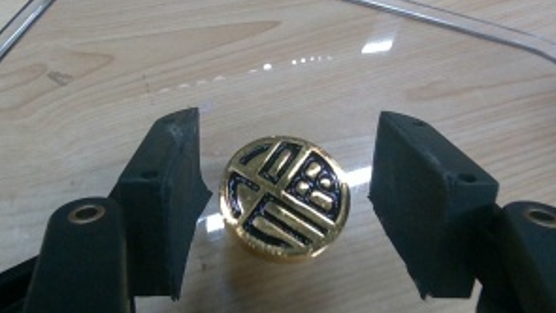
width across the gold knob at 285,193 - 3.2 cm.
